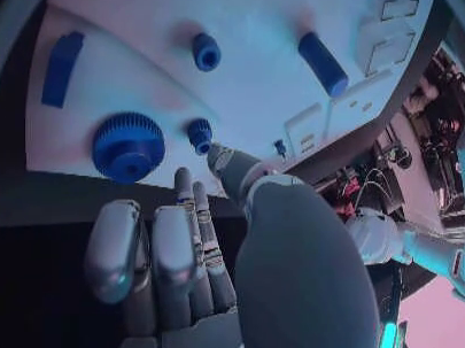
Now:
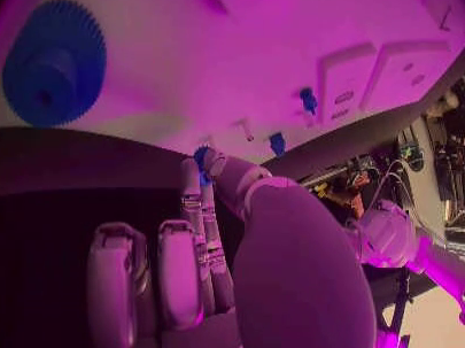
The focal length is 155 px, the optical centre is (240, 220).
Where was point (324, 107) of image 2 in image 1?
[294, 148]
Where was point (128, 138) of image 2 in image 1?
[160, 187]
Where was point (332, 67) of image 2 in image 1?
[293, 126]
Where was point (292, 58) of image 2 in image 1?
[265, 129]
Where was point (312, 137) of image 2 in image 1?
[291, 166]
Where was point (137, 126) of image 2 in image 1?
[168, 180]
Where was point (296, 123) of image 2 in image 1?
[276, 161]
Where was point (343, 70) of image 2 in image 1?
[301, 125]
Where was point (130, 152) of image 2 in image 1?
[159, 195]
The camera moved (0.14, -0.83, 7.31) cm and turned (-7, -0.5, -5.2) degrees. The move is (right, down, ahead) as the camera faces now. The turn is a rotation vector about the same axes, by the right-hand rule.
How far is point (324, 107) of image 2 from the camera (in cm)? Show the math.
Match in image 1: (294, 148)
Lens distortion: too large to triangulate
Depth by eye ≈ 14.5 cm
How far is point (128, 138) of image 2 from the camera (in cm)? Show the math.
Match in image 1: (160, 187)
Lens distortion: too large to triangulate
Depth by eye ≈ 11.1 cm
